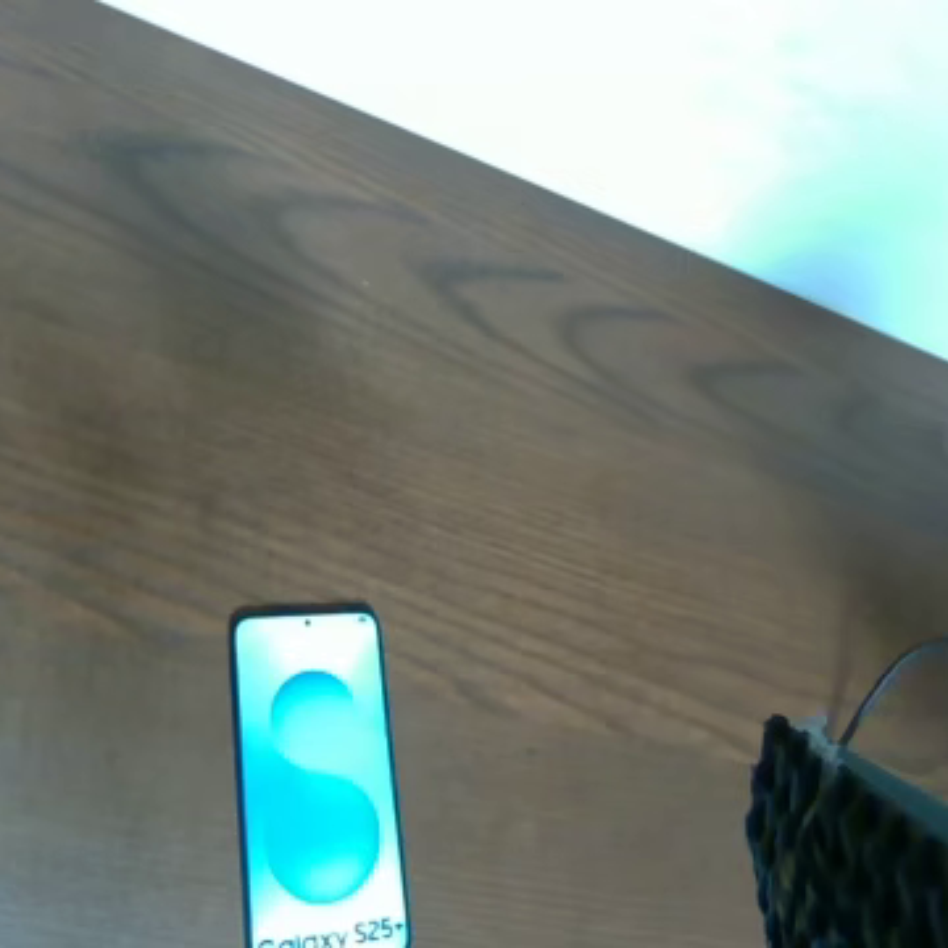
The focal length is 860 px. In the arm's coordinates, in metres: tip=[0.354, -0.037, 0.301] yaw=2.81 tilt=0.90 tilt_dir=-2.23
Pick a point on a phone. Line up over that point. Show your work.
Phone: pixel (309, 683)
Where the gripper would land: (77, 803)
Offset right in the picture ≈ 0.097 m
Offset up in the picture ≈ 0.055 m
Picture right, in the arm's axes = (cos(yaw), sin(yaw)) = (cos(2.81), sin(2.81)) = (-0.946, 0.326)
Picture up, in the arm's axes = (-sin(yaw), cos(yaw)) = (-0.326, -0.946)
Move = offset right × picture right + offset up × picture up = 0.097 × (-0.946, 0.326) + 0.055 × (-0.326, -0.946) = (-0.110, -0.020) m
New position = tip + move = (0.354, -0.037) + (-0.110, -0.020) = (0.244, -0.057) m
Length of the move = √((-0.110)² + (-0.020)²) = 0.112 m
Already lined up (within 0.02 m)? 0.112 ≥ 0.02, so no
